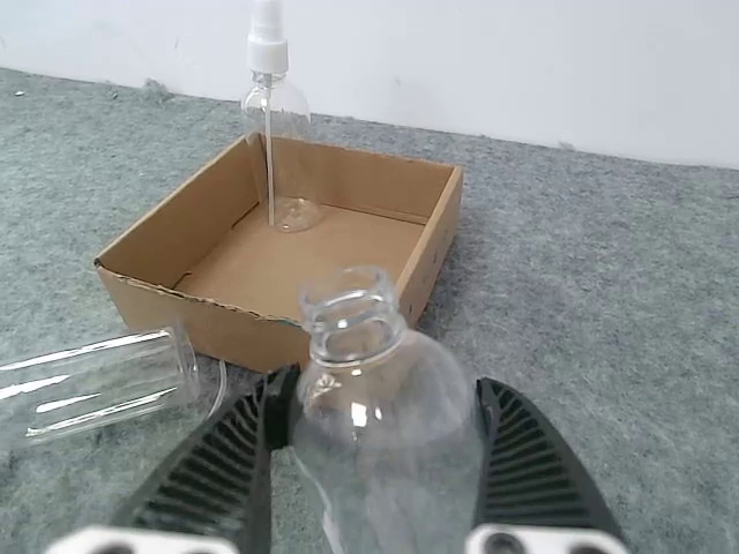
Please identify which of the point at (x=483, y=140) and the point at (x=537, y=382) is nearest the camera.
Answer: The point at (x=537, y=382).
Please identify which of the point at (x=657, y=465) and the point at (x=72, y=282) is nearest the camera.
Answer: The point at (x=657, y=465).
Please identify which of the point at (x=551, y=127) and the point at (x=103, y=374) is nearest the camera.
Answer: The point at (x=103, y=374).
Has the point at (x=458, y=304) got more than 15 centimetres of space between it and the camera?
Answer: Yes.
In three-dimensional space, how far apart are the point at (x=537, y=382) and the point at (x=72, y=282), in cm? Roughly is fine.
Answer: About 30 centimetres.
